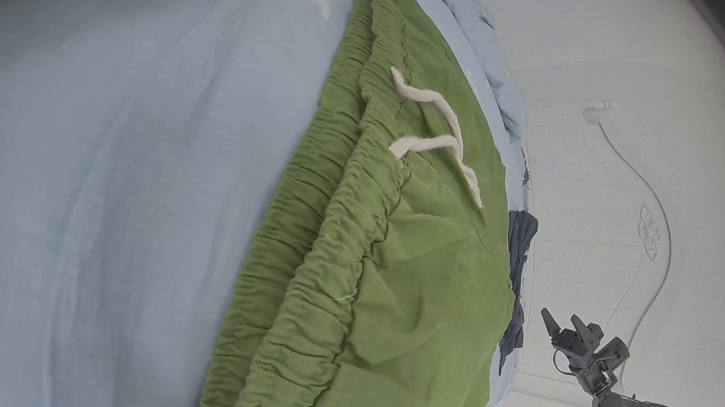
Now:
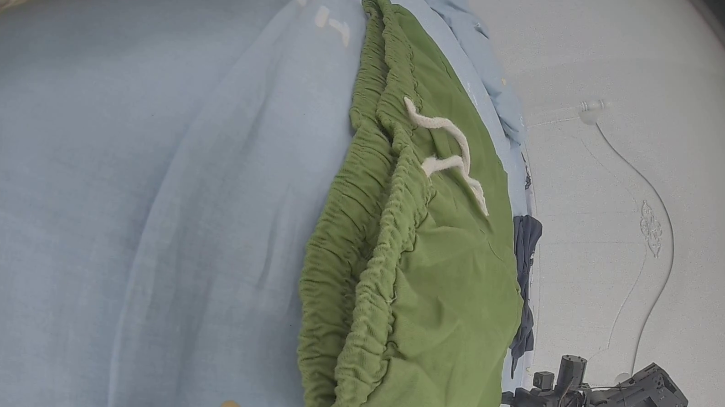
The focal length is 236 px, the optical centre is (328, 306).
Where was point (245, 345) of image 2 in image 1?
[183, 356]
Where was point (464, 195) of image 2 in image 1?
[456, 182]
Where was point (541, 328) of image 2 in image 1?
[532, 325]
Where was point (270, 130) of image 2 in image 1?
[219, 109]
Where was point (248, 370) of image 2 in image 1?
[188, 382]
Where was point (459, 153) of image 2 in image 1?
[451, 134]
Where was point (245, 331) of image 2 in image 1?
[182, 340]
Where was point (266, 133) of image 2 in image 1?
[214, 113]
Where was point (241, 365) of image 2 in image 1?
[181, 377]
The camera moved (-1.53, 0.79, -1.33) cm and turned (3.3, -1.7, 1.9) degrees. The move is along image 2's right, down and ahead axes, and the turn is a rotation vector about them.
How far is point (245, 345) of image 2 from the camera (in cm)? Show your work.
Same point in image 1: (183, 356)
Lens distortion: too large to triangulate
Depth ≈ 8.6 cm
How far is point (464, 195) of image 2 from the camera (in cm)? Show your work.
Same point in image 1: (456, 182)
Lens distortion: too large to triangulate
Depth ≈ 17.9 cm
